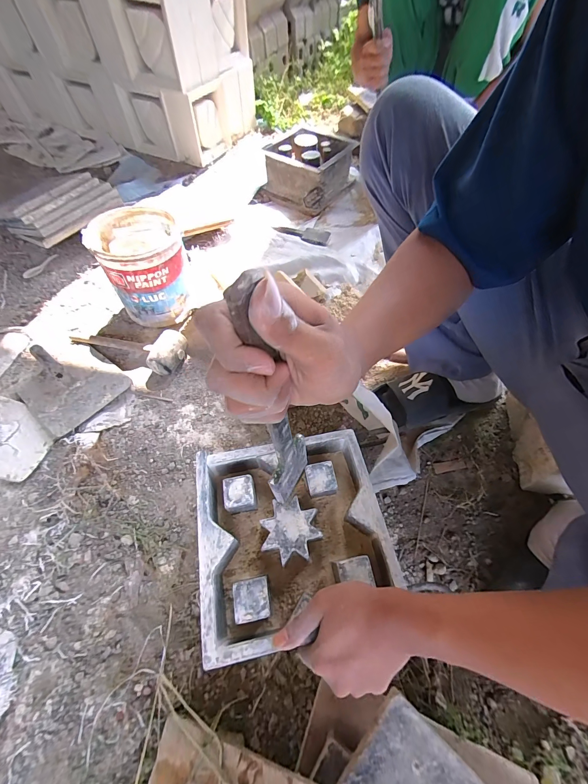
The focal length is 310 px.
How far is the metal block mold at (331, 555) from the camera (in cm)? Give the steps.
Endpoints: (264, 443), (263, 657)
Actual span ≈ 28.1 cm
Span in pixels = √((264 − 263)² + (657 − 443)²) = 214 px
Distance = focal length × actual span / span in pixels = 310 × 28.1 / 214 = 40.7 cm
